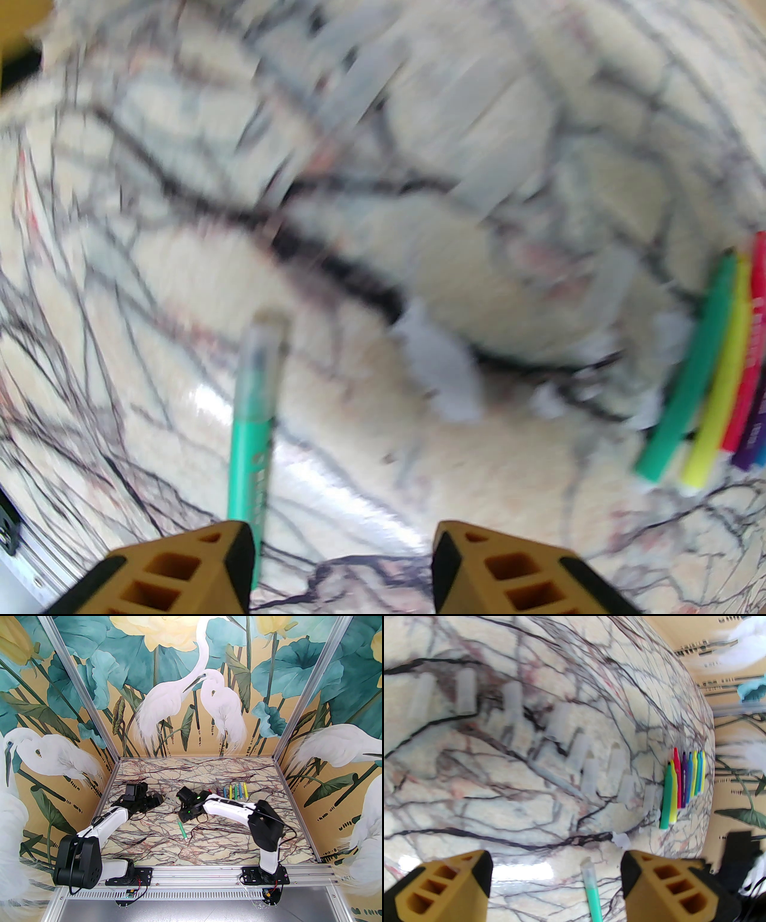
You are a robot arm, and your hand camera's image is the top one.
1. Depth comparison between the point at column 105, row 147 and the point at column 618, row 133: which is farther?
point at column 105, row 147
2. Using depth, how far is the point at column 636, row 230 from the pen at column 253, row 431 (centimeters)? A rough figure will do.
18
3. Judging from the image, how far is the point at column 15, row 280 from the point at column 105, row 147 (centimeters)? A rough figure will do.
10
